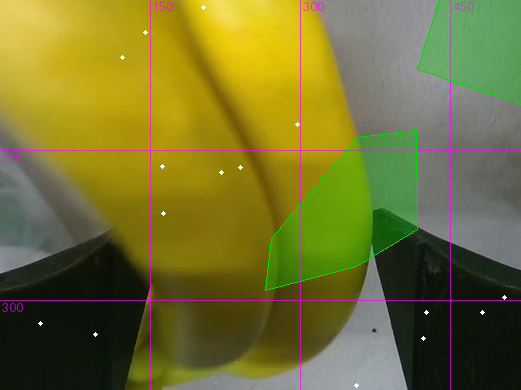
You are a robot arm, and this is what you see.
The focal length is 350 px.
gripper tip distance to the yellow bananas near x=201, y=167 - 6 centimetres
